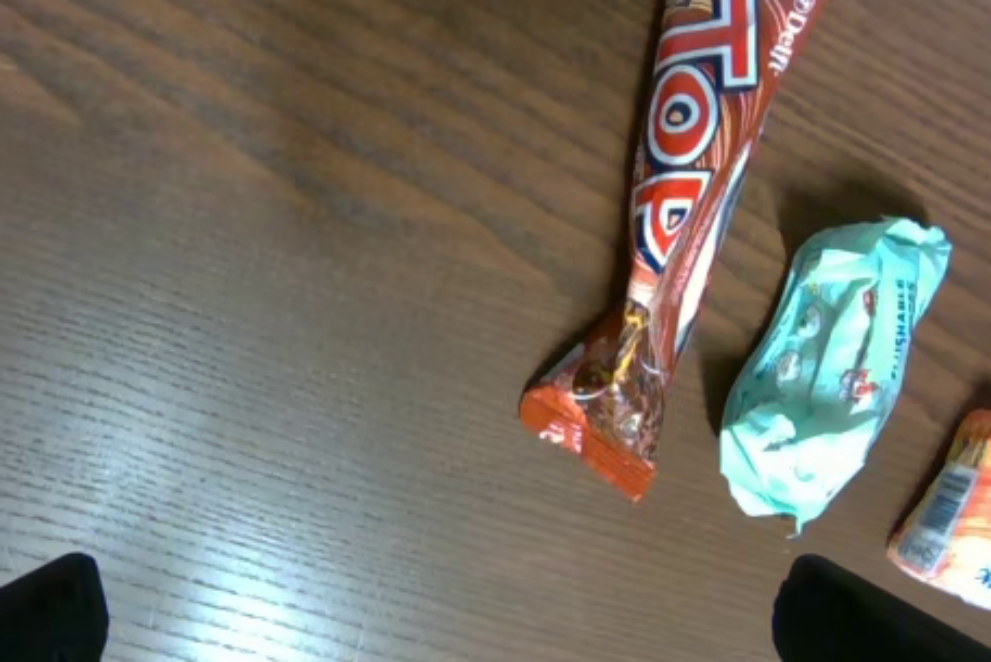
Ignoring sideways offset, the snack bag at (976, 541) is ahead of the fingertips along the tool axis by 6 inches.
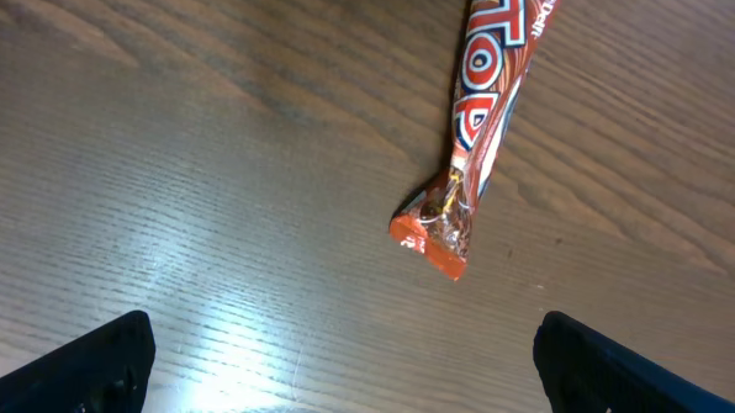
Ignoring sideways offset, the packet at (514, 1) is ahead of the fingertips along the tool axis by 7 inches.
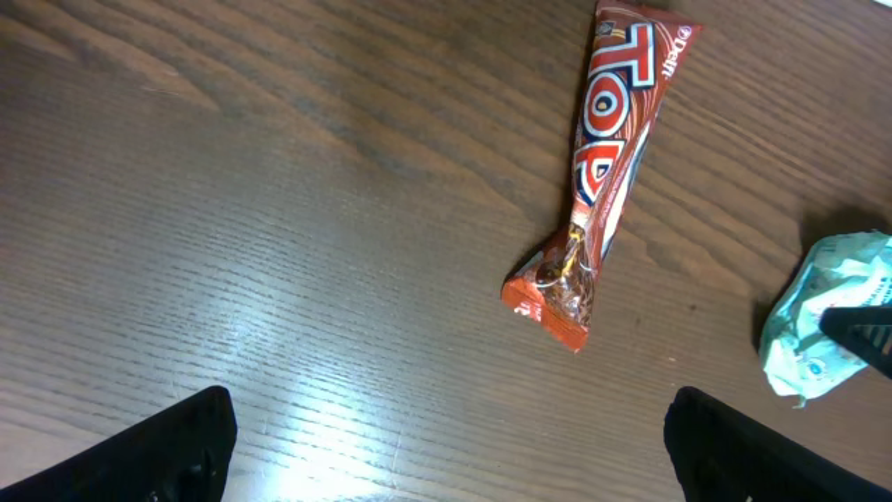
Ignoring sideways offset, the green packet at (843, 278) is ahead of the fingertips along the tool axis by 7 inches.
